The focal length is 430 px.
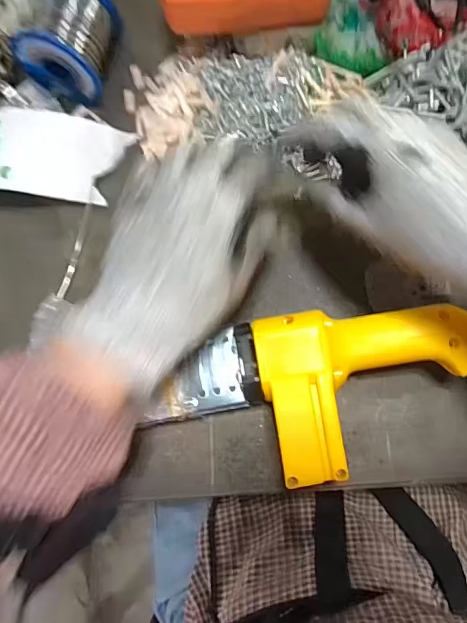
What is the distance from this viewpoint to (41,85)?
39.4cm

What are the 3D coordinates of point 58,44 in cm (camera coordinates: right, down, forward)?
(-12.4, -19.0, 36.3)

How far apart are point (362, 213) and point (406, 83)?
180 mm

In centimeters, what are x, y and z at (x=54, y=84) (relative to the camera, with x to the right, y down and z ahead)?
(-13.9, -17.6, 39.3)

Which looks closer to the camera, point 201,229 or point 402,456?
point 201,229

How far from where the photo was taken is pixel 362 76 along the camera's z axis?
371 millimetres

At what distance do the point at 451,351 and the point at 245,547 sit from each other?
310 mm

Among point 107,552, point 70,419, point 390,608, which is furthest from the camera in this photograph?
point 107,552

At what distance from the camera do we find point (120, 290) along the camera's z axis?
0.816 ft

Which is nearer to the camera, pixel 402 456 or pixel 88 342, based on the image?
pixel 88 342

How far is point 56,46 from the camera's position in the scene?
0.362 meters

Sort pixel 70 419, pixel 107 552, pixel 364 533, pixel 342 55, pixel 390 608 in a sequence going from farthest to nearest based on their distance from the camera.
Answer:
pixel 107 552 > pixel 364 533 > pixel 342 55 > pixel 390 608 > pixel 70 419

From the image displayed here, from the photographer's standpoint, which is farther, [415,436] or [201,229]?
[415,436]

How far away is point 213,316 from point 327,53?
0.833 feet

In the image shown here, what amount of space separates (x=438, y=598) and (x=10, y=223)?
516 millimetres

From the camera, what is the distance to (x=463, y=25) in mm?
371

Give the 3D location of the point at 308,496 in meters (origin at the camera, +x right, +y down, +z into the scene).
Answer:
(0.085, 0.209, 0.455)

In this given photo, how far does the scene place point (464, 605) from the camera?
372 millimetres

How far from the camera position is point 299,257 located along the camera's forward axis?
0.361 meters

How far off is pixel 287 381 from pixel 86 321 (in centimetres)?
12.7

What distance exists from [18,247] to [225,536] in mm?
345

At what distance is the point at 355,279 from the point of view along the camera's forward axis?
1.157ft

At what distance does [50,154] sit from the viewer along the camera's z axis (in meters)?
0.373
